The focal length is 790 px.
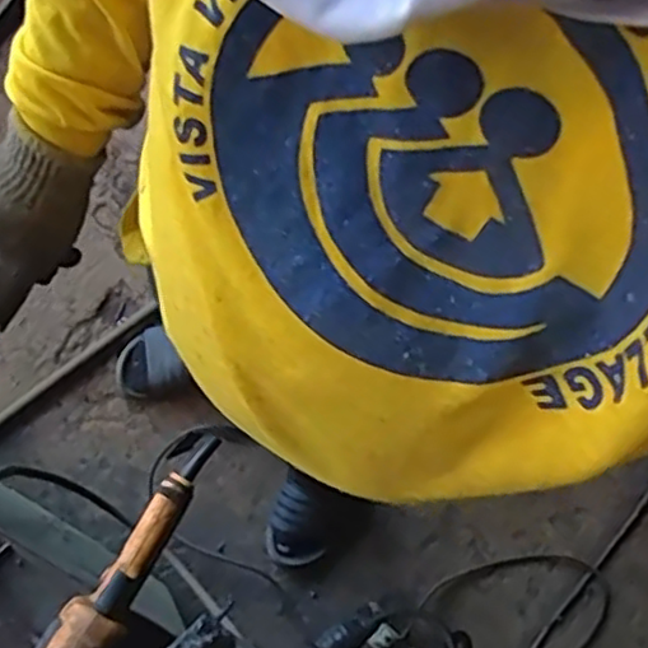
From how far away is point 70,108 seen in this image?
1.407 ft

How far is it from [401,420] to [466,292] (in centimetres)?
6.1

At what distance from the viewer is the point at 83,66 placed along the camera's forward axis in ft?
1.391

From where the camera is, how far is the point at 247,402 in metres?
0.323

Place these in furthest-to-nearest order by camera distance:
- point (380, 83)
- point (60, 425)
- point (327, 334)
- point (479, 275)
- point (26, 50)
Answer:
point (60, 425)
point (26, 50)
point (327, 334)
point (479, 275)
point (380, 83)

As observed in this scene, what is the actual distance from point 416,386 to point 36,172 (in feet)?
0.939

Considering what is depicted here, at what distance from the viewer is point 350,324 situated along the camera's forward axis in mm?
278

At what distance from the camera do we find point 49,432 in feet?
3.957

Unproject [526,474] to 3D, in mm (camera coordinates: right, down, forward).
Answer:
(71, 53, 294)

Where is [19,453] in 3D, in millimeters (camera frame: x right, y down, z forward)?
(-468, 200, 1183)

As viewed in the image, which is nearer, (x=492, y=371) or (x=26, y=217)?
(x=492, y=371)

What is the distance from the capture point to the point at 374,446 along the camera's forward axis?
0.314 metres

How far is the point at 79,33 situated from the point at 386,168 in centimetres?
25.4

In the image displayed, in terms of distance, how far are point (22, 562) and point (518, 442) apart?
1.856ft

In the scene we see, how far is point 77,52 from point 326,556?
0.995m

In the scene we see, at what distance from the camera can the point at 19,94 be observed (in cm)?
43.5

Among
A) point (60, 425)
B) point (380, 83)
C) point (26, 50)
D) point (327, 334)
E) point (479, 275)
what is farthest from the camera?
point (60, 425)

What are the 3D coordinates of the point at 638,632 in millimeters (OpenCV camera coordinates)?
(508, 502, 1392)

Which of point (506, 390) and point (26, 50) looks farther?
point (26, 50)

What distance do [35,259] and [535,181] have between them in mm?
342

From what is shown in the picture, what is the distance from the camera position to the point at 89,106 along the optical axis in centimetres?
43.5

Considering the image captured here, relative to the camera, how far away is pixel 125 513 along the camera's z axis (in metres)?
1.224

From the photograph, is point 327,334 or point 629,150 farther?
point 327,334
